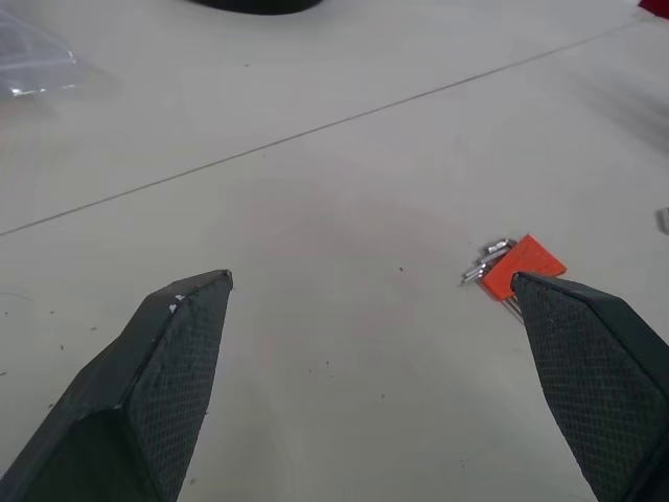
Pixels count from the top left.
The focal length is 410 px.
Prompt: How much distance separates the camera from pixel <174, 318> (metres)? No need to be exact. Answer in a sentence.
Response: By my estimate, pixel <174, 318> is 0.07 m from the camera.

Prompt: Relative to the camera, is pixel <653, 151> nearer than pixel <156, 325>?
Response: no

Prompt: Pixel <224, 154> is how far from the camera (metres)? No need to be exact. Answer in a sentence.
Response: The camera is separated from pixel <224, 154> by 0.25 m.

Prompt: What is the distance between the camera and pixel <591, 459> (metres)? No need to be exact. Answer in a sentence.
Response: The camera is separated from pixel <591, 459> by 0.07 m.

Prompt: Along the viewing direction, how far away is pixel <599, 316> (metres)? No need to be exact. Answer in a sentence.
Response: The distance from the camera to pixel <599, 316> comes out to 0.07 m.

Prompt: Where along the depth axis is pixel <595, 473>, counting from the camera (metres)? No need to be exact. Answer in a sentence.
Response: Relative to the camera, pixel <595, 473> sits at a depth of 0.07 m.

